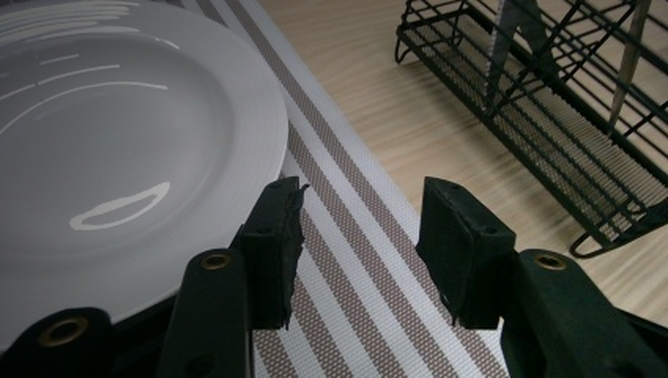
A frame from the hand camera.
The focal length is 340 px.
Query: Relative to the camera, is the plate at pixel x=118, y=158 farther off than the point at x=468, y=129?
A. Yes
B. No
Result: B
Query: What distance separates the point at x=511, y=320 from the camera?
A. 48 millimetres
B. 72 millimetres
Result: B
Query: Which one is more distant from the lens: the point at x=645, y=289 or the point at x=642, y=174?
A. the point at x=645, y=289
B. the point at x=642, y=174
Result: B
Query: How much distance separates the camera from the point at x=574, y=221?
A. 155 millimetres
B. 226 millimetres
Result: B
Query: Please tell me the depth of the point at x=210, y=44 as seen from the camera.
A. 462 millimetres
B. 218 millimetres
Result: B
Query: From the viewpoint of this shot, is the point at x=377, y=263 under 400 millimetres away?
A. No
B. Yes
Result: B
